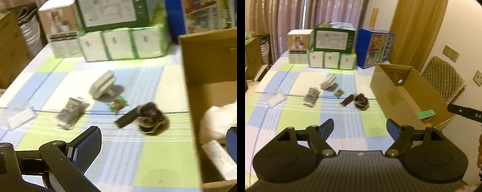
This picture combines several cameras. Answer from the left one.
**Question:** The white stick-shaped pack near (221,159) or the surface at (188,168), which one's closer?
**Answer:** The white stick-shaped pack near (221,159).

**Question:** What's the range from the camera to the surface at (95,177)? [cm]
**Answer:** 42 cm.

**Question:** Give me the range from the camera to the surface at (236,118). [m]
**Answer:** 0.36 m.

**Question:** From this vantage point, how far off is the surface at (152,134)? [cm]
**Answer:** 46 cm.

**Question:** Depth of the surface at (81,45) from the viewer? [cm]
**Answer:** 71 cm.

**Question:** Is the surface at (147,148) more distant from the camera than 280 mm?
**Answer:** Yes.

